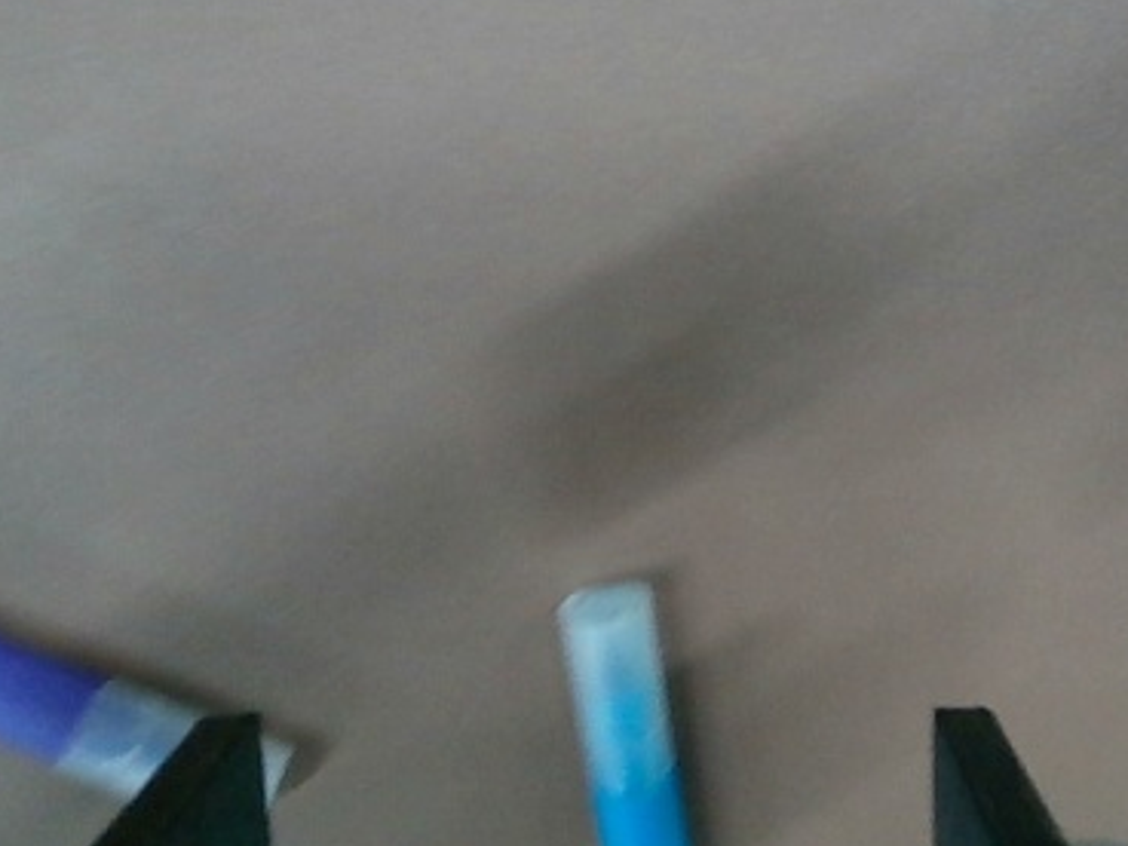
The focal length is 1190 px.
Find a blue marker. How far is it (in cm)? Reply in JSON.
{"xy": [648, 823], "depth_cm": 21.0}
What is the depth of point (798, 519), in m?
0.206
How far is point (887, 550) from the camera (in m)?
0.208
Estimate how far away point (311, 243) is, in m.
0.188
